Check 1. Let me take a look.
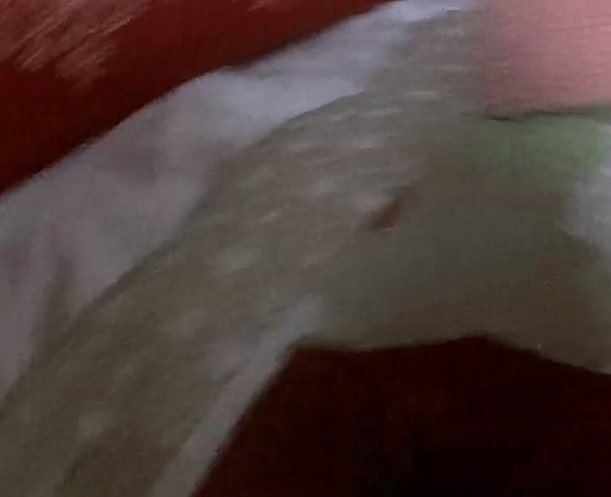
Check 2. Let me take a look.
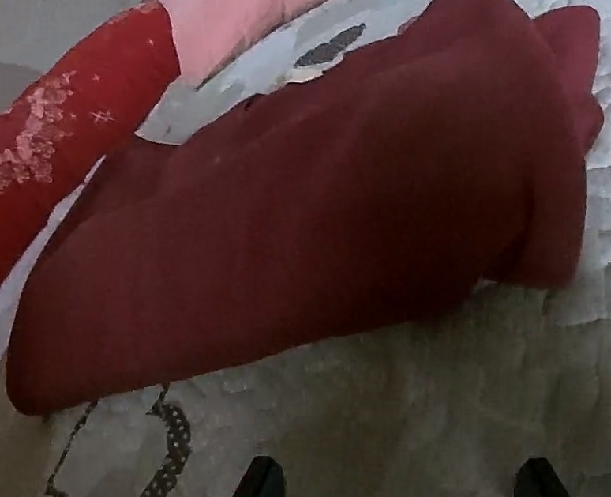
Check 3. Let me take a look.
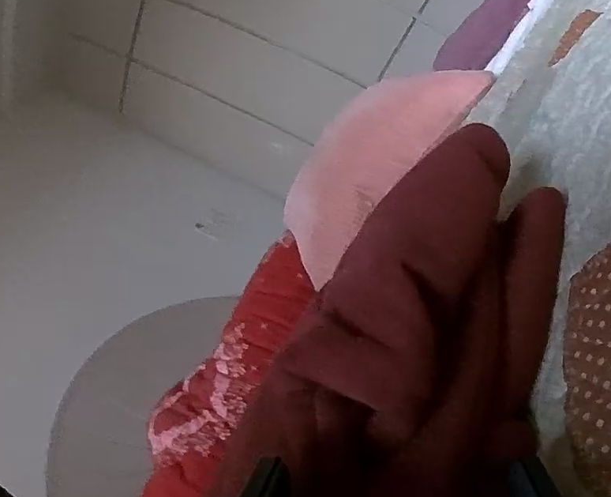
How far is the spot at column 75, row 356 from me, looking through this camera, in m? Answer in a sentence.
The camera's distance to the spot at column 75, row 356 comes out to 1.764 m.
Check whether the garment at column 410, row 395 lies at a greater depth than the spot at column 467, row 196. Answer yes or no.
no
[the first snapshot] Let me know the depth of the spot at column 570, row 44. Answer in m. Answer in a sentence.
Measured from the camera, the spot at column 570, row 44 is 0.239 m away.
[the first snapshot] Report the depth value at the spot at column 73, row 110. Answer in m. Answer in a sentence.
The range from the camera to the spot at column 73, row 110 is 0.289 m.
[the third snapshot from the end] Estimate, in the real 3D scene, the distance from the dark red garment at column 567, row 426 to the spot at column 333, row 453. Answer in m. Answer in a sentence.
A straight line from the dark red garment at column 567, row 426 to the spot at column 333, row 453 would be 0.081 m long.
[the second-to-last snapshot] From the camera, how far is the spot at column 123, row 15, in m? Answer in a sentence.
Seen from the camera, the spot at column 123, row 15 lies at a depth of 0.844 m.
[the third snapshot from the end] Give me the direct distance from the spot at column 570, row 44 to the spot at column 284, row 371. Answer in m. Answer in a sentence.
Measured in 3D, the distance from the spot at column 570, row 44 to the spot at column 284, row 371 is 0.241 m.
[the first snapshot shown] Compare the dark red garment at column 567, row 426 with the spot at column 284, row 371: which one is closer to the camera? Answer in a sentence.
From the camera's viewpoint, the closer of the dark red garment at column 567, row 426 and the spot at column 284, row 371 is the dark red garment at column 567, row 426.
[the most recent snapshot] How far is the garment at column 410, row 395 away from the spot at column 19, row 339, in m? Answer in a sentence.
The segment joining the garment at column 410, row 395 and the spot at column 19, row 339 has a length of 2.011 m.
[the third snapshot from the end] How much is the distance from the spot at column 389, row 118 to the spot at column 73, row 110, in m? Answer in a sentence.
Measured point to point, the spot at column 389, row 118 and the spot at column 73, row 110 are 0.203 m apart.
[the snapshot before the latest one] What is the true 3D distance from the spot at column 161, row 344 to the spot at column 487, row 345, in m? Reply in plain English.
Straight-line distance, the spot at column 161, row 344 to the spot at column 487, row 345: 0.146 m.
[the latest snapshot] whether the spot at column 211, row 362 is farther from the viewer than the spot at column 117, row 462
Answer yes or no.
no
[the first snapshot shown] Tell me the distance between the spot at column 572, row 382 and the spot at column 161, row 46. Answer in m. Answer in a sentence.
The vector from the spot at column 572, row 382 to the spot at column 161, row 46 has a length of 0.310 m.
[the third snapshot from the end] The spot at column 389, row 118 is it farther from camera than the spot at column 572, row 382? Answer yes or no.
yes
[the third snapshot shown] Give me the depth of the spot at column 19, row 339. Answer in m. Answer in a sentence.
The range from the camera to the spot at column 19, row 339 is 1.713 m.
